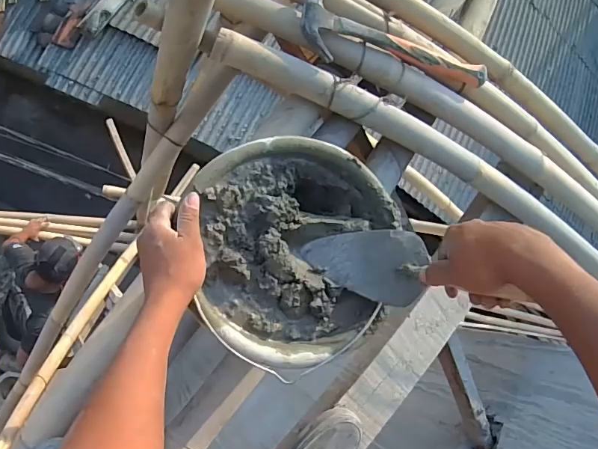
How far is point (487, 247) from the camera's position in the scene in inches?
14.41

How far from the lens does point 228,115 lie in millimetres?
3850

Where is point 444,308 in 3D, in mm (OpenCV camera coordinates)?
(263, 141, 790)

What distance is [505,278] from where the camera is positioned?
35.5 cm

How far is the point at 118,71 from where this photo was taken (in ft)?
11.473

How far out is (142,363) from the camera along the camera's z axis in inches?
13.72

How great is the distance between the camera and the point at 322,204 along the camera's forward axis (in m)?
0.579

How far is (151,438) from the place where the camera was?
1.037ft

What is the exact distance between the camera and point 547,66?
5494 millimetres

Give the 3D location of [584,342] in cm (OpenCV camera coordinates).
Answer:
(22.3, 7.8, 29.8)

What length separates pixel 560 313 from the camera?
31.6 cm

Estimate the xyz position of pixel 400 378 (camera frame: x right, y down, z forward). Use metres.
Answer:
(0.179, 0.258, 0.750)
